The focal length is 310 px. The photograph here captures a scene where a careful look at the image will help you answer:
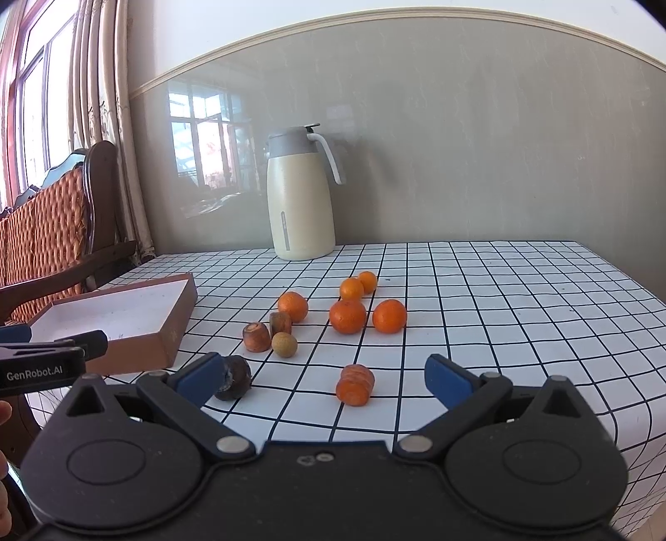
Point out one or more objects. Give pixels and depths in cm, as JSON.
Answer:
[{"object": "cream jug", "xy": [301, 200], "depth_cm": 59.7}, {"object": "bright orange carrot stub", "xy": [355, 385], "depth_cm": 24.0}, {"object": "table", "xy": [520, 300], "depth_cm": 36.7}, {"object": "small tan round fruit", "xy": [284, 344], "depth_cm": 31.6}]

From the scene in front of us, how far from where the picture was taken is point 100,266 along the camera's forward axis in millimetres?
692

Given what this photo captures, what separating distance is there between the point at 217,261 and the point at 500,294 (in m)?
0.612

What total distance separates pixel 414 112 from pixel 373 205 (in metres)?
0.241

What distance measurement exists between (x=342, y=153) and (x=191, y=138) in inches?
17.26

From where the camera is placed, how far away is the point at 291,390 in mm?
273

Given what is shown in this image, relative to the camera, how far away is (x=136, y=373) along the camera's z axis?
309 mm

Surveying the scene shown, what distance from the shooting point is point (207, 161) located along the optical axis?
76.2 centimetres

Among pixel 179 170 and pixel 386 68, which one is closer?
pixel 386 68

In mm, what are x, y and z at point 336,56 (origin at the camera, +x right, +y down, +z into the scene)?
(21, -528, 586)

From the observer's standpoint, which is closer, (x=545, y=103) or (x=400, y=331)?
(x=400, y=331)

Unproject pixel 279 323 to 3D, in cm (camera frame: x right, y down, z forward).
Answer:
(-5.5, 4.6, 35.0)

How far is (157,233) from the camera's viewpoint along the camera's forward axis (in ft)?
2.916

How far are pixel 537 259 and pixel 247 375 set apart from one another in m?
0.542

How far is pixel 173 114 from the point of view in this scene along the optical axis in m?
0.732

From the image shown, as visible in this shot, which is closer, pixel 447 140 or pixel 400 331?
pixel 400 331

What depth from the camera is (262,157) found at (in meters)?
0.723

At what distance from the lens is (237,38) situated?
0.620 meters
